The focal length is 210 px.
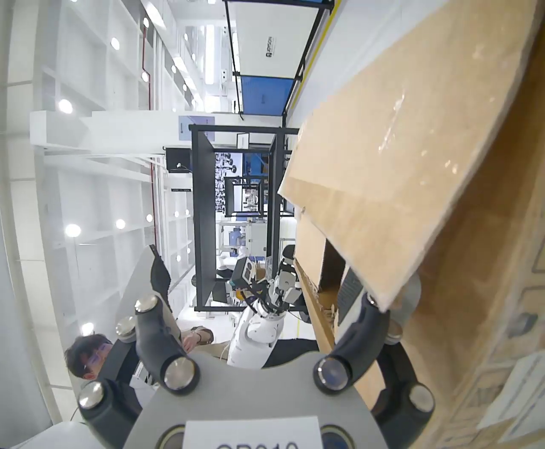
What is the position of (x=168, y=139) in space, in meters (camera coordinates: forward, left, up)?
(3.435, 1.714, 1.393)

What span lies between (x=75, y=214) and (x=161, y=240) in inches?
79.66

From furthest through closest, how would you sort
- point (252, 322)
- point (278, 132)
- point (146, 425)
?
point (278, 132) > point (252, 322) > point (146, 425)

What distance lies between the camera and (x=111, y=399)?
0.057 metres

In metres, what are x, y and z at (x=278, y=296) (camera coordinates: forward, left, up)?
(0.433, -0.020, -0.159)

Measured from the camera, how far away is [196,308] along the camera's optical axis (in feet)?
2.661

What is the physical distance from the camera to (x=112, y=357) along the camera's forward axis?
70mm

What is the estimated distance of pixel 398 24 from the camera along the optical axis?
3.622 feet

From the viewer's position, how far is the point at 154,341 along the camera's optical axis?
2.53 inches

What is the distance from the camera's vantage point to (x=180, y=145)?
348.3cm

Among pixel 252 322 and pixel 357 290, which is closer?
pixel 357 290

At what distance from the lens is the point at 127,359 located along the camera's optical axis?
70 millimetres

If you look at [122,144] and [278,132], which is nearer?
[278,132]

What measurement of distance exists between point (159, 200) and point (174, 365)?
556.1 centimetres

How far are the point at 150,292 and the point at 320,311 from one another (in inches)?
8.36

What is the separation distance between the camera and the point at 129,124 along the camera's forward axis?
3.292 meters

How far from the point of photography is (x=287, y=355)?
835mm

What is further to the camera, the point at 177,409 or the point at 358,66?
the point at 358,66

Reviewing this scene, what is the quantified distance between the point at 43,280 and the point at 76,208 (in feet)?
4.273

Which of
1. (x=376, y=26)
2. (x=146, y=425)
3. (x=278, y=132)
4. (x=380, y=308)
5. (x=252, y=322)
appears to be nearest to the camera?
(x=146, y=425)

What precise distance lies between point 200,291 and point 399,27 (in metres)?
1.797

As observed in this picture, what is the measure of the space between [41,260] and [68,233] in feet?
2.661

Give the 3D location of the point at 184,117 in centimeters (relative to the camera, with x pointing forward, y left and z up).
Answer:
(341.1, 144.0, 175.6)
